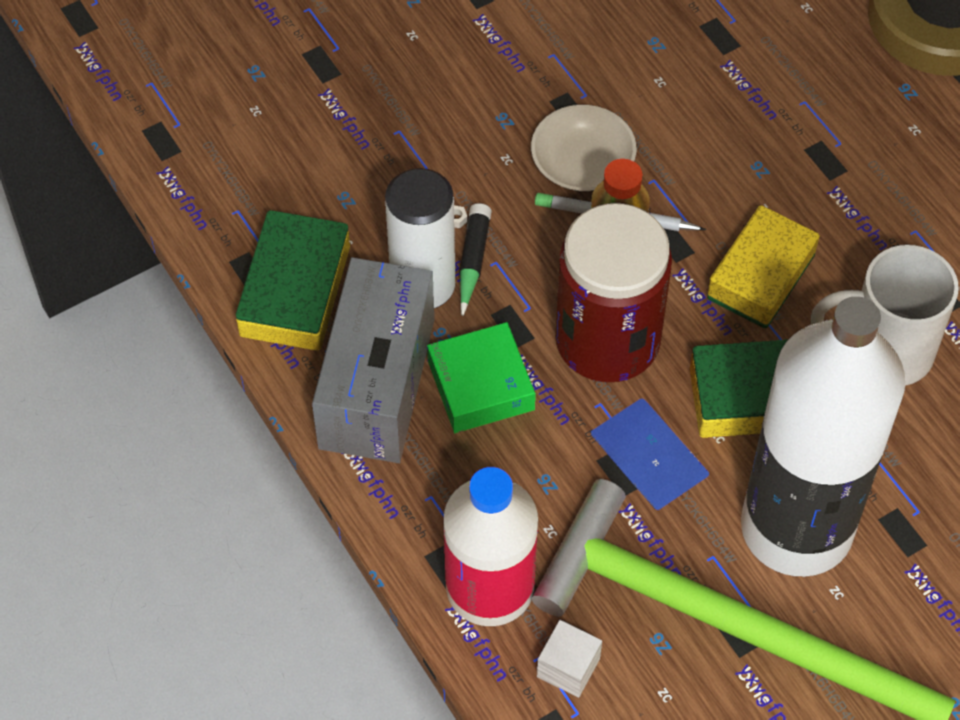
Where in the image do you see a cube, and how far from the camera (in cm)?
(569, 658), 160.0 cm

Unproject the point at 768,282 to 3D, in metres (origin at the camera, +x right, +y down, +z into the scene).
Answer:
(0.233, -0.063, 1.767)

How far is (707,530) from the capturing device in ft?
5.55

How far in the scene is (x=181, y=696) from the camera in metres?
2.47

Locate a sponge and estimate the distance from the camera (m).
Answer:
[762, 267], 1.774 m

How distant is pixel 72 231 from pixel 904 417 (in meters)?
1.21

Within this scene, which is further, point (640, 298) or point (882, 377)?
point (640, 298)

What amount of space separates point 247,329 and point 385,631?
2.693 feet

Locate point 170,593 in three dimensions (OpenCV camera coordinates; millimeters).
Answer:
(-359, 271, 2532)

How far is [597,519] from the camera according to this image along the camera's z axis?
5.470ft

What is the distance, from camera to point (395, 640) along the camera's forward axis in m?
2.50

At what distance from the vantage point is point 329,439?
170.7 cm

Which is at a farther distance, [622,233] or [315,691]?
[315,691]

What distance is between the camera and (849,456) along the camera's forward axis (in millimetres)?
1503

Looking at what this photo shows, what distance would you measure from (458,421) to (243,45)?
0.43 m

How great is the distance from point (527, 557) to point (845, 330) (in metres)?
0.30

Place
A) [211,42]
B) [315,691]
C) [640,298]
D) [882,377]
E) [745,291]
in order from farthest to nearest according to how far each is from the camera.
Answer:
1. [315,691]
2. [211,42]
3. [745,291]
4. [640,298]
5. [882,377]

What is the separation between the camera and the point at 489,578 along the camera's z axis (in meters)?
1.58

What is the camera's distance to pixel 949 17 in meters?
1.88
